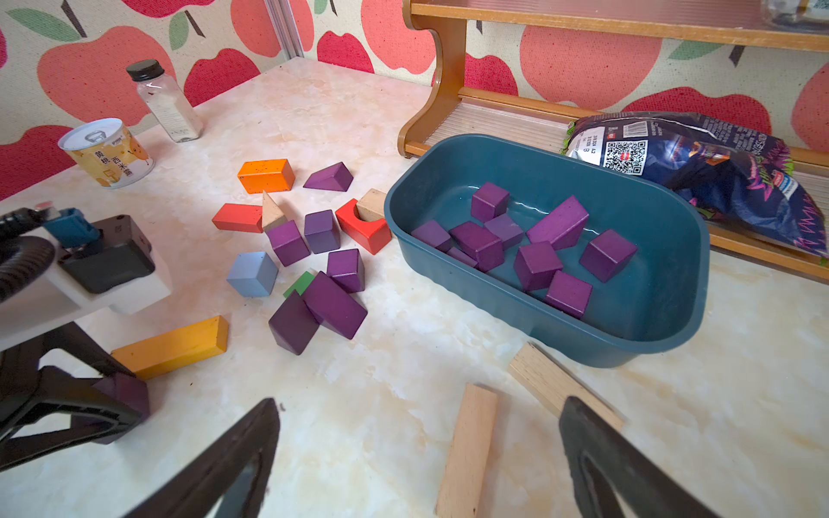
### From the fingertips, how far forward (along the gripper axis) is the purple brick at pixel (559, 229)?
20.2 cm

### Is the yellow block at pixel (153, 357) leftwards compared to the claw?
Yes

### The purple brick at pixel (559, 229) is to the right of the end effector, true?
Yes

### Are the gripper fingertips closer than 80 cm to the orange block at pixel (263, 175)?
Yes

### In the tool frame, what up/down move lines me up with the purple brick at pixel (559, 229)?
Down by 2.4 cm

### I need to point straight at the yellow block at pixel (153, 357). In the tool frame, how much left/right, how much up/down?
Left by 22.3 cm and down by 9.8 cm

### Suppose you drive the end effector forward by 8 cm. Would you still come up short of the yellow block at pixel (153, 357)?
Yes

